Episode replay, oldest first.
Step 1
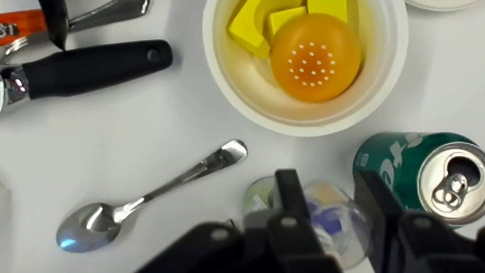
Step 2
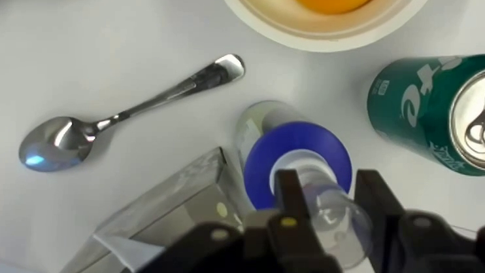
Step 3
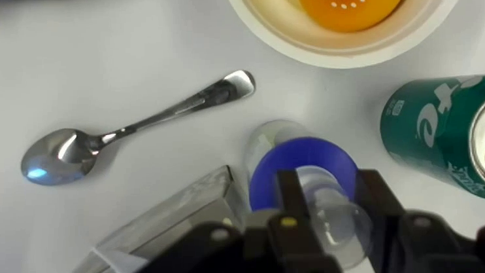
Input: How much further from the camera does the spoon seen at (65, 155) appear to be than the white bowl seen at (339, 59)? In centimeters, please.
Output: 5.1 centimetres more distance.
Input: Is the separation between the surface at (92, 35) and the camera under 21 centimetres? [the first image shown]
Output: no
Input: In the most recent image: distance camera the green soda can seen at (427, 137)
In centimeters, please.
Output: About 26.3 centimetres.
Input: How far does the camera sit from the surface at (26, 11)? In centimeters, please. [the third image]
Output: The surface at (26, 11) sits about 33.6 centimetres away.
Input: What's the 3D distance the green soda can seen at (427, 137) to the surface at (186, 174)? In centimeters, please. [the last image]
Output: About 16.9 centimetres.
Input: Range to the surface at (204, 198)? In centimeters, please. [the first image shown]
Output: Somewhere near 41.5 centimetres.
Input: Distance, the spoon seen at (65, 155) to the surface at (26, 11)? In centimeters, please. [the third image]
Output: Just about 10.4 centimetres.
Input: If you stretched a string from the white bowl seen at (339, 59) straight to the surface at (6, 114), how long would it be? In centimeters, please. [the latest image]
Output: 23.5 centimetres
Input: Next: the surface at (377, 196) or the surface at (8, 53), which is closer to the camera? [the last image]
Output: The surface at (377, 196).
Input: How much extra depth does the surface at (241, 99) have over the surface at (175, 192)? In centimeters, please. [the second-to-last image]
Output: Roughly 8.3 centimetres farther from the camera.
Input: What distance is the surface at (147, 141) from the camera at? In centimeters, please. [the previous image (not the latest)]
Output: Estimated at 35.8 centimetres.
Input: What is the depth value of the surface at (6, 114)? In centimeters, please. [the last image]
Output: 34.2 centimetres from the camera.
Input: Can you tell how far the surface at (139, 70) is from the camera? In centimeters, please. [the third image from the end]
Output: 39.2 centimetres.
